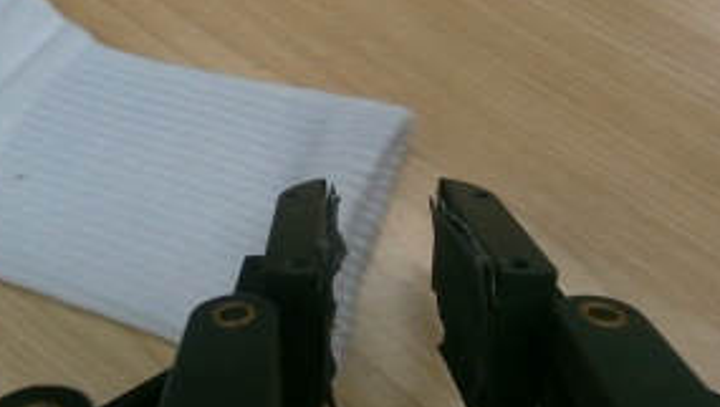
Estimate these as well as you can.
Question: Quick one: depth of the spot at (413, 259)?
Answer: 5.3 in

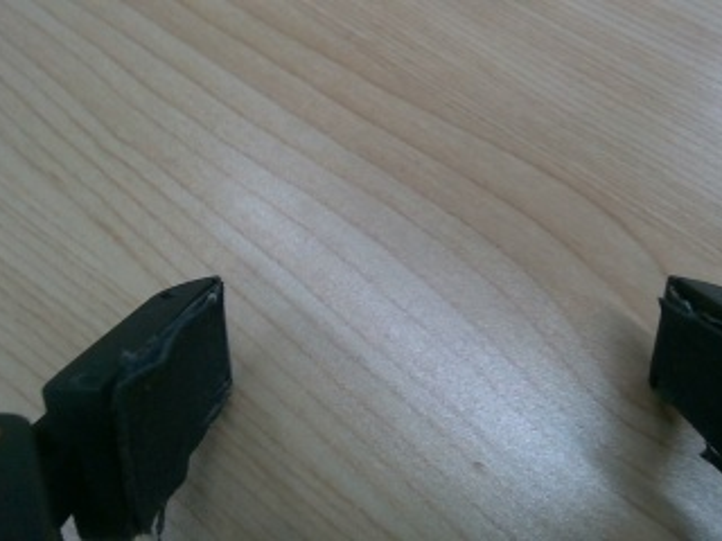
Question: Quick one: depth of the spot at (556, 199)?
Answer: 4.6 in

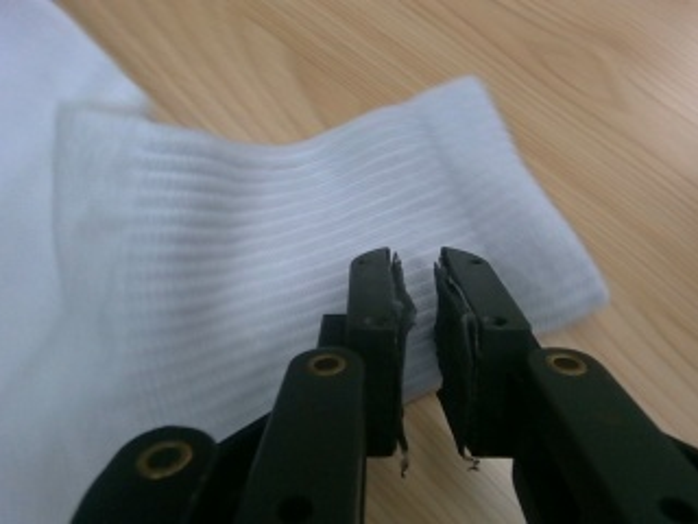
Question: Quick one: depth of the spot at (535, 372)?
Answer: 2.6 in

